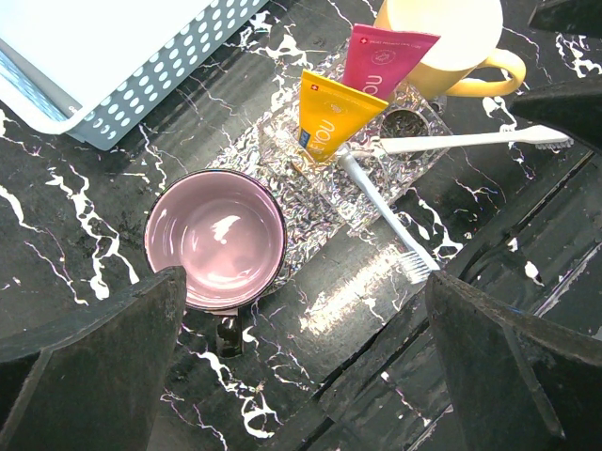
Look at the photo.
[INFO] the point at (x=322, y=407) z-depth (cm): 34.0
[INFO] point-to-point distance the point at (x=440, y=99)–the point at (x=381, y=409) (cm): 28.4
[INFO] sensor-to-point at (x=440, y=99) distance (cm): 37.5
